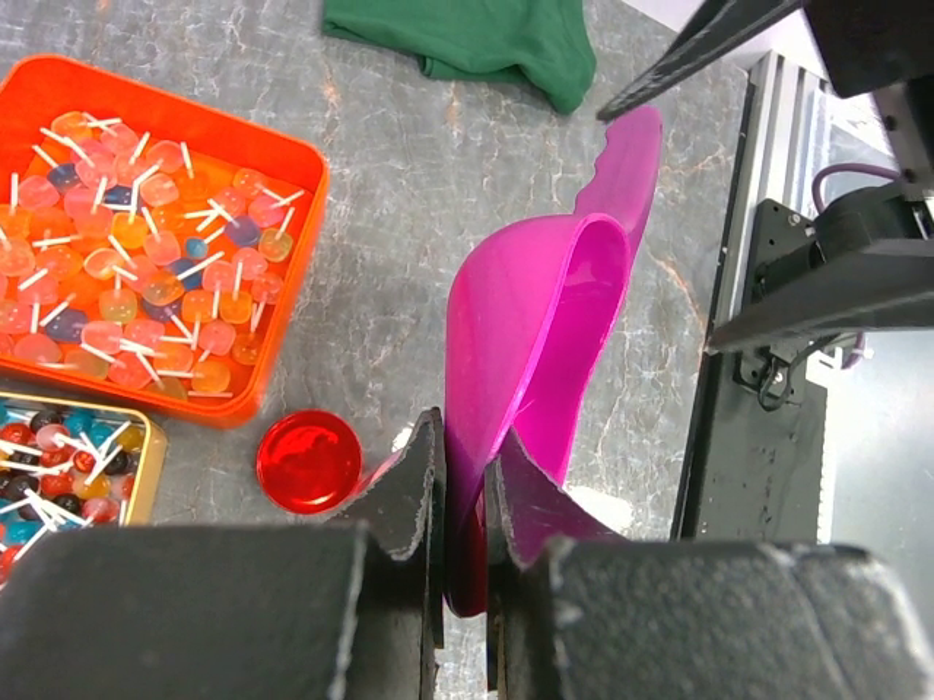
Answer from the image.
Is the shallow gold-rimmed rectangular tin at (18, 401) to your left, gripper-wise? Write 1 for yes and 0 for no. 1
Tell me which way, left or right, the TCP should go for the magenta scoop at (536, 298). right
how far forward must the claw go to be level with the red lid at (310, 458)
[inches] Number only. 4.0
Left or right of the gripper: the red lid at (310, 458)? left
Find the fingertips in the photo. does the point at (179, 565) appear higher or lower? lower
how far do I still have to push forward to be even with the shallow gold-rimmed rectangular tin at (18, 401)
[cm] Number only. 9.1
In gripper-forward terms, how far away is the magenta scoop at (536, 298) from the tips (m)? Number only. 0.012
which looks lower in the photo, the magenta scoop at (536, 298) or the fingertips the fingertips
